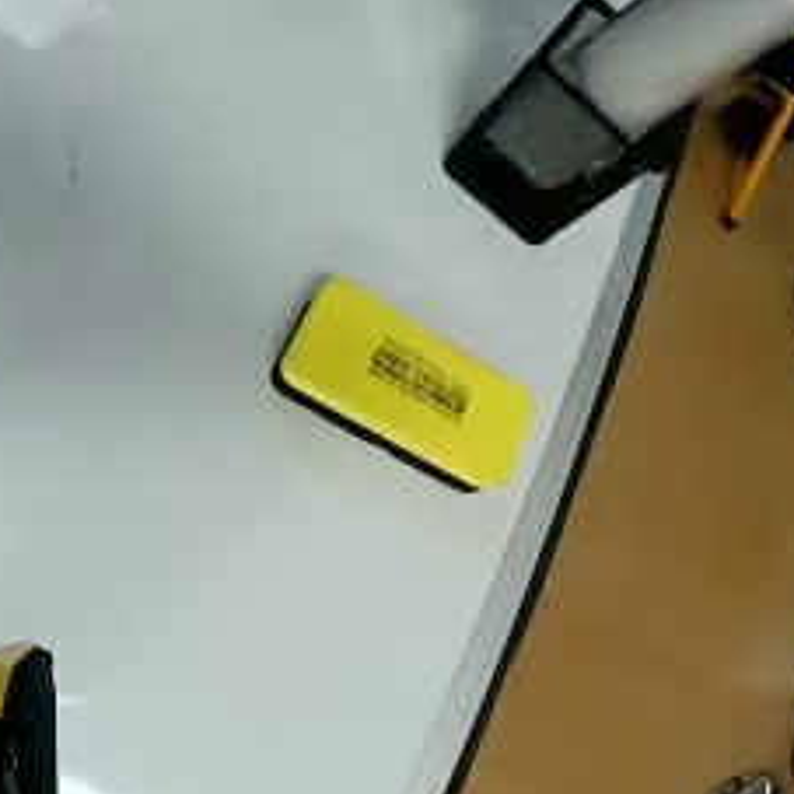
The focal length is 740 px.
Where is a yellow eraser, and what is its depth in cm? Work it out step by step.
Pixel: (362, 365)
Opposite edges: (299, 327), (520, 455)
Size in the image = √((520 − 299)² + (455 − 327)²) = 255 px
True size ≈ 11.0 cm
Depth = focal length × true size / size in the image = 740 × 11.0 / 255 = 31.9 cm
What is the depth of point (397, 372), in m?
0.306
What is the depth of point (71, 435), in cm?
25.3
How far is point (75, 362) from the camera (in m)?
0.262
